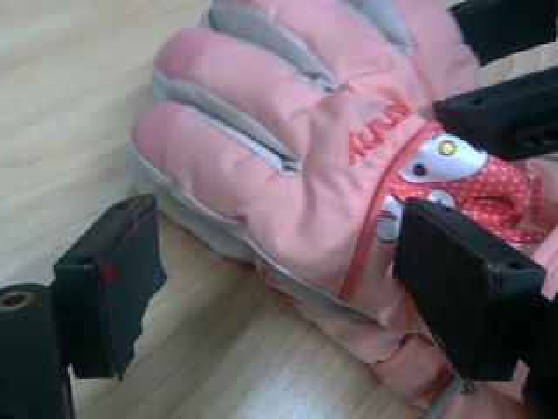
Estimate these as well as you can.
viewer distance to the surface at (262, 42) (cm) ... 11
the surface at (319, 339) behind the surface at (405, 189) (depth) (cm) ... 6
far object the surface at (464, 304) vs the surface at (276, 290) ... surface at (276, 290)
